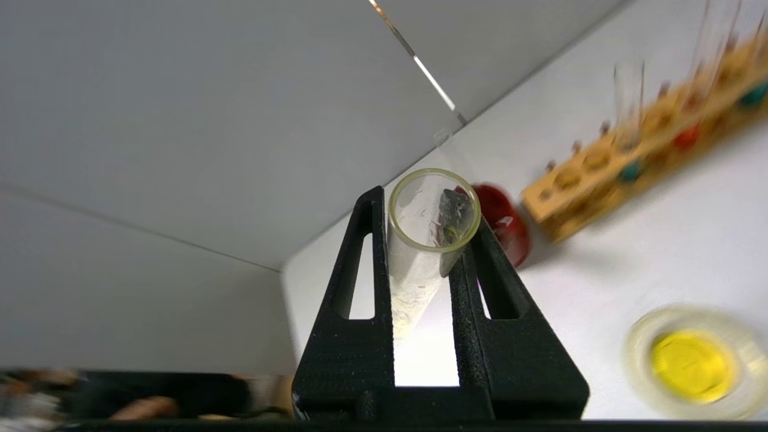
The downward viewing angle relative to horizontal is 50 deg.
